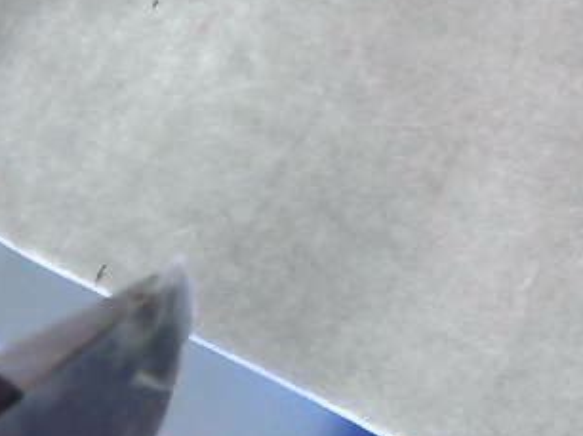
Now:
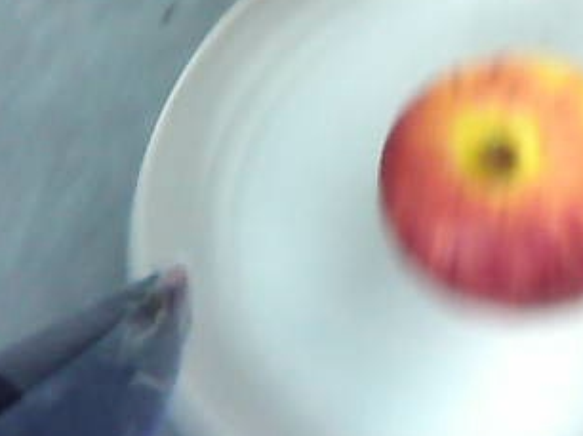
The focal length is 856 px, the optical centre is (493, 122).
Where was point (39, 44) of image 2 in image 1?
[86, 46]
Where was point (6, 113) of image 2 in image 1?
[78, 87]
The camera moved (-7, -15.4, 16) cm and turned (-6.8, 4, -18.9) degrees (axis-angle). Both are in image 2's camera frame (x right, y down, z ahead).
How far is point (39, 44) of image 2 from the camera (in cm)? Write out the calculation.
Same point in image 1: (86, 46)
Lens distortion: small
Corrected for the turn = (86, 46) rotated by (6.8, -4, 18.9) degrees = (66, -208)
Parallax in y = -208 - 44 = -252 px
Pixels from centre = -208 - 122 = -330 px
Depth = (focal length · move down - pixels from centre · move ahead) / parallax = (856 · (-15.4) - (-330) · 16) / (-252) = (-13182.4 - (-5280)) / (-252) = -7902.4 / (-252) = 31.4 cm
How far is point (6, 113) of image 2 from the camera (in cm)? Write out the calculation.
Same point in image 1: (78, 87)
Lens distortion: small
Corrected for the turn = (78, 87) rotated by (6.8, -4, 18.9) degrees = (46, -169)
Parallax in y = -169 - 113 = -282 px
Pixels from centre = -169 - 122 = -291 px
Depth = (focal length · move down - pixels from centre · move ahead) / parallax = (856 · (-15.4) - (-291) · 16) / (-282) = (-13182.4 - (-4656)) / (-282) = -8526.4 / (-282) = 30.2 cm
